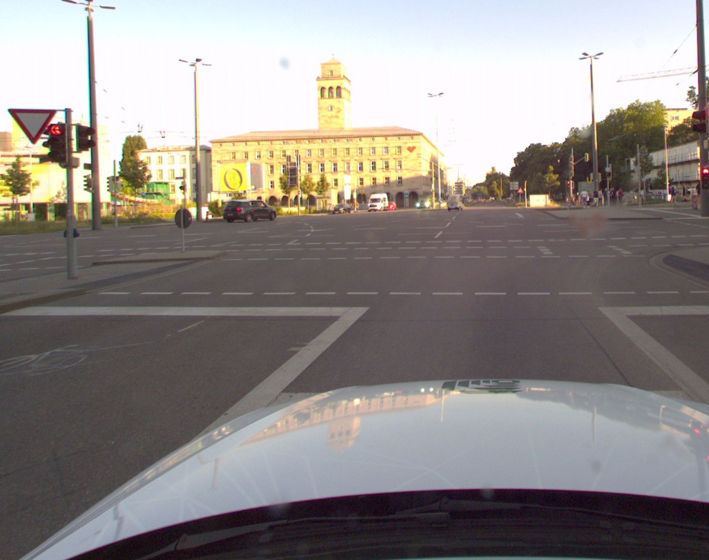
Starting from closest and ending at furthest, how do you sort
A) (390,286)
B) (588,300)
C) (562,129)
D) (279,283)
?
(588,300)
(390,286)
(279,283)
(562,129)

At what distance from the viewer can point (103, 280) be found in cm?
1117

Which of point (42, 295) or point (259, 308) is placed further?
point (42, 295)

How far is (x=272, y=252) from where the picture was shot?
15.3m

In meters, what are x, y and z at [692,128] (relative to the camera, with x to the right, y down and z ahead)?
(7.03, -3.04, 8.39)

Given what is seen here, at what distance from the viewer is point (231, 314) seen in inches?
287

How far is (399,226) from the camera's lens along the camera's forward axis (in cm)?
2438

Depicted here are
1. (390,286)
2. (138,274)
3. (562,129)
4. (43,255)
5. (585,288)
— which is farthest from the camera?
(562,129)

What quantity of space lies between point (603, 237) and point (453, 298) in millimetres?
10360

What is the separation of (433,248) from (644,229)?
904 cm

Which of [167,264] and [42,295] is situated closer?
[42,295]

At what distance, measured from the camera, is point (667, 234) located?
14599 mm

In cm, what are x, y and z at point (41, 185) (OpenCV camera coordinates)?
(-3757, -1247, 7027)

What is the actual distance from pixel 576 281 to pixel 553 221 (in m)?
16.2

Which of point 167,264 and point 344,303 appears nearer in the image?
point 344,303

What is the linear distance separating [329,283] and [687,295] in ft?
20.0

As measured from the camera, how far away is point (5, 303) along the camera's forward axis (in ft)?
27.6

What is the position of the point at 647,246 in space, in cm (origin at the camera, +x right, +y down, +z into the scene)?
(841, -80, 1236)

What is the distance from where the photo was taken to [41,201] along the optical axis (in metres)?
70.5

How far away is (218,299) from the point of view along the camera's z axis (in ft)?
27.4

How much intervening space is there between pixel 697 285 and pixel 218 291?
8.18 metres

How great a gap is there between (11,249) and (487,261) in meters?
21.4

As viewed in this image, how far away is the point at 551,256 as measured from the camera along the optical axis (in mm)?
11329
